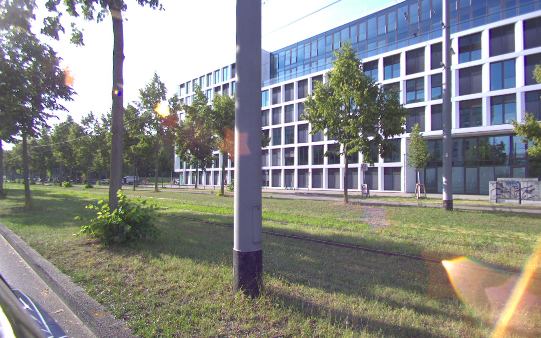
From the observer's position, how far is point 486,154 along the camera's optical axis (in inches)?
1242

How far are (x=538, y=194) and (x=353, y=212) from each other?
13533 millimetres

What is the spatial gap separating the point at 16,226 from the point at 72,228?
1562mm

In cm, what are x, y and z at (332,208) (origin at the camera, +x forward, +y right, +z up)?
(1345, 288, -180)

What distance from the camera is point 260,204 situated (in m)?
15.8

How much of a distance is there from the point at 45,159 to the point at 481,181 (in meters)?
68.4

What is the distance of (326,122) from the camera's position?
14.2 meters

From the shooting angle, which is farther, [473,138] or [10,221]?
[473,138]

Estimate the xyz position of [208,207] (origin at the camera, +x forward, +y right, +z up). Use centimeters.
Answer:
(1375, -297, -181)

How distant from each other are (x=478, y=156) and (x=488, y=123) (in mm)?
3884

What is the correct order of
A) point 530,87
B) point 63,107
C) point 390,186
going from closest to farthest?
point 63,107
point 530,87
point 390,186

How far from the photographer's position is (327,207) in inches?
540

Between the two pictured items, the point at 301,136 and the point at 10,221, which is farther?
the point at 301,136

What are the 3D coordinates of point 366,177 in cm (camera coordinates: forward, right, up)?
(3815, 1262, -109)

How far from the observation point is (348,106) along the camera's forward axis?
52.2ft

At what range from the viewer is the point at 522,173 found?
29485 millimetres

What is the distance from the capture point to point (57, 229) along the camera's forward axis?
7.57m

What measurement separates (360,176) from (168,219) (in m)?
32.2

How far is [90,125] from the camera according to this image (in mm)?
40207

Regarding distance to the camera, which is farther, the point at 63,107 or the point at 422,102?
the point at 422,102

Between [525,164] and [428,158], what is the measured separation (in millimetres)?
15505

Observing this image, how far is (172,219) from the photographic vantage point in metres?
10.2

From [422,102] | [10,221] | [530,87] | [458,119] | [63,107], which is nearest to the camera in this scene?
[10,221]
